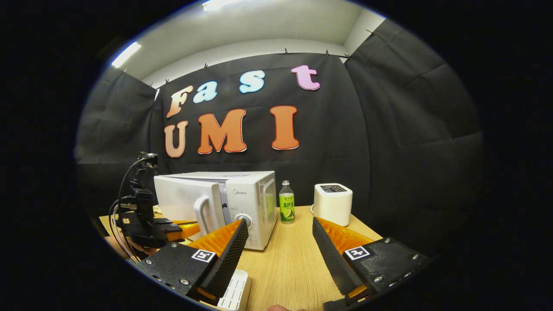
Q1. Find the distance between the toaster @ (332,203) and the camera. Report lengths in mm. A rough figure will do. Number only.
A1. 406

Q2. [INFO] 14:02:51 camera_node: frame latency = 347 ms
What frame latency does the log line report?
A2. The log line reports a frame latency of 347 ms.

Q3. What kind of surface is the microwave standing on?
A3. It is standing on a light wood-coloured table.

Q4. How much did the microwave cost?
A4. Can't tell from the photo.

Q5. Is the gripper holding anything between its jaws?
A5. No, the gripper's jaws are open and not holding anything.

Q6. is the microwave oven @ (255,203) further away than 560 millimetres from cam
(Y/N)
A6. N

